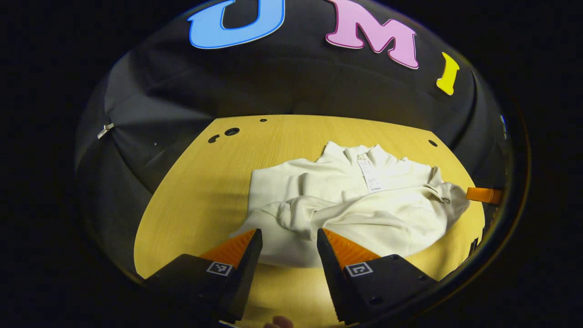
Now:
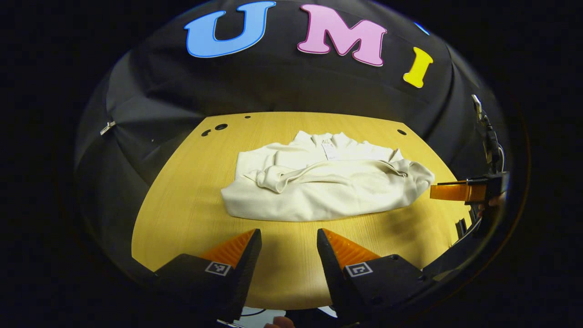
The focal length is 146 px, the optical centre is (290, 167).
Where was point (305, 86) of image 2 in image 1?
[334, 86]
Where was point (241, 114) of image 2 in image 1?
[256, 116]
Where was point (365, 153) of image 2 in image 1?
[406, 172]
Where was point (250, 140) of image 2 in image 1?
[268, 151]
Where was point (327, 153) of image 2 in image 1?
[365, 174]
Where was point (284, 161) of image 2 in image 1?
[314, 188]
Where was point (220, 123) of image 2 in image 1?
[231, 127]
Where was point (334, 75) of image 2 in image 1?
[367, 75]
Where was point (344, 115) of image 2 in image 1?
[374, 121]
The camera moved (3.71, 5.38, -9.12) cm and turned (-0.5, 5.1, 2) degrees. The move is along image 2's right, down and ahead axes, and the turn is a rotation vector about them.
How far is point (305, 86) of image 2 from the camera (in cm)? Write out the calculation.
Match in image 1: (334, 86)
Lens distortion: too large to triangulate
Depth ≈ 50.9 cm
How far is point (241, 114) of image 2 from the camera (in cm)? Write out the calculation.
Match in image 1: (256, 116)
Lens distortion: too large to triangulate
Depth ≈ 63.0 cm
